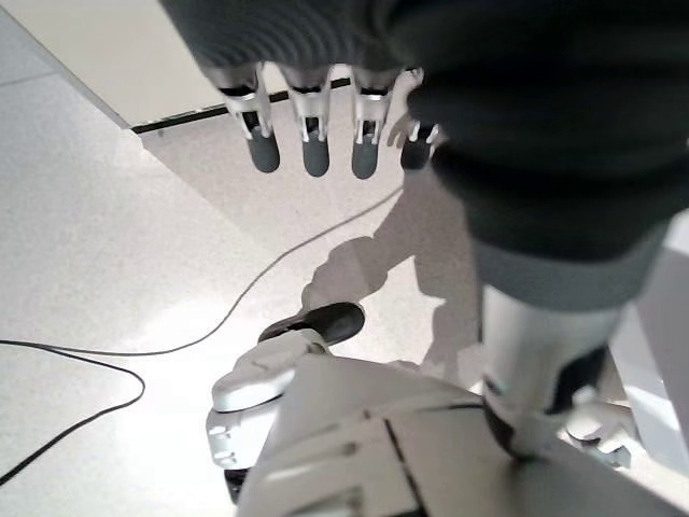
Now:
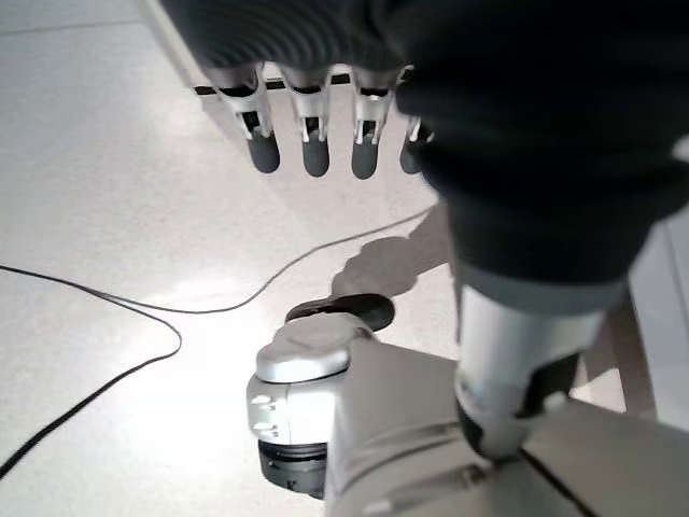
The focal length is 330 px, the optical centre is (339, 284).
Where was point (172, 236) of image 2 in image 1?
[132, 278]
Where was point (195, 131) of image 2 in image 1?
[140, 171]
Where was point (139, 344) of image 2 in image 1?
[115, 392]
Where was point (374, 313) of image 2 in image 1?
[342, 323]
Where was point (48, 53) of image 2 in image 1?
out of view
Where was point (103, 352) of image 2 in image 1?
[81, 406]
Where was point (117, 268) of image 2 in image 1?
[82, 320]
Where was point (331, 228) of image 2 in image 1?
[290, 246]
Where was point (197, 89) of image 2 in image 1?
[134, 129]
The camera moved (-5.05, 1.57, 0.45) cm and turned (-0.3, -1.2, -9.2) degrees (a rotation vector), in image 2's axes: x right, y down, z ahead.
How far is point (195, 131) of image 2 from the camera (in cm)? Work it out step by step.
In image 1: (140, 171)
Lens distortion: small
Without the rotation = (140, 171) rotated by (0.3, 1.2, 9.2) degrees = (169, 141)
Disparity in x = 169 - 195 = -26 px
Pixels from centre = 169 - 339 = -170 px
Depth = (focal length · move right - pixels from centre · move ahead) / disparity = (330 · (-5.05) - (-170) · 0.45) / (-26) = (-1666.5 - (-76.5)) / (-26) = -1590 / (-26) = 61.2 cm
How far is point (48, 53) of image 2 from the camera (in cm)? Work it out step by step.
In image 1: out of view, so can't triangulate
Depth by eye ≈ 61.9 cm
